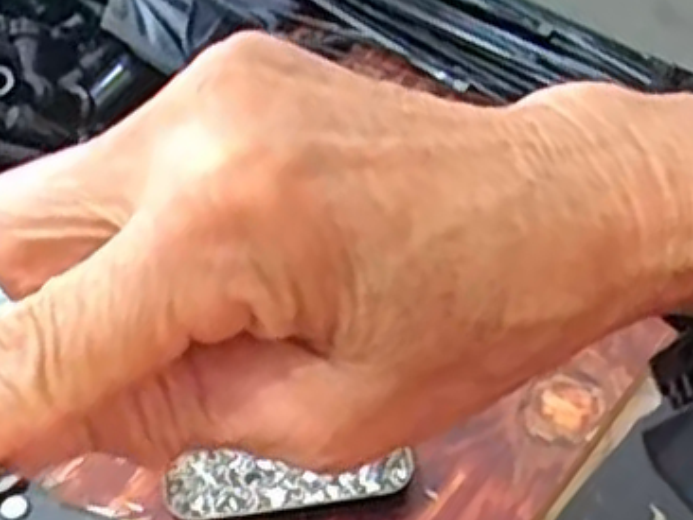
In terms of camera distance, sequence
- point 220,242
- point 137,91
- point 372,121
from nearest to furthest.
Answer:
point 220,242 < point 372,121 < point 137,91

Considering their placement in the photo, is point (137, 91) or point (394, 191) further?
point (137, 91)

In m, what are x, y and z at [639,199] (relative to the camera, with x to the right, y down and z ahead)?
(0.054, -0.011, 0.214)

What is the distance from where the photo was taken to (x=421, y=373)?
7.81 inches

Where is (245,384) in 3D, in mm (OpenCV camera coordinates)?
(-17, 22, 204)

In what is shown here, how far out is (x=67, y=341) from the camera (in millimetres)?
187

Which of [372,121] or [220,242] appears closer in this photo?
[220,242]

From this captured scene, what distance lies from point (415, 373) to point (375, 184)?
33mm

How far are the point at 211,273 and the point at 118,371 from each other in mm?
23

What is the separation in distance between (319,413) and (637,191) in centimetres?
7.2

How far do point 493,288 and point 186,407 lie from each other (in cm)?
5.8

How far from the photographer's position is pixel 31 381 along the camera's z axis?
190mm

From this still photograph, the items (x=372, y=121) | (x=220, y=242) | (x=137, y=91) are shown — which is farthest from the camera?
(x=137, y=91)

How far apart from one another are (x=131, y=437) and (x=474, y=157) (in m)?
0.078

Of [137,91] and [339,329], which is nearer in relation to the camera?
[339,329]

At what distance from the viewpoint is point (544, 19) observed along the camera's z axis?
0.641 metres

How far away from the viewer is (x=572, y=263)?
0.672ft

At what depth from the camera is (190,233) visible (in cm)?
18.0

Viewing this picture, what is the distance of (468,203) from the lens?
19.7cm

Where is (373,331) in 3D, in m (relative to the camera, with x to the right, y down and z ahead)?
(0.005, 0.012, 0.191)

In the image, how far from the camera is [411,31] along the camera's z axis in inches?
25.86

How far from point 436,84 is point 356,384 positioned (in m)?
0.452

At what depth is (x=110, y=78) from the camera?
600mm
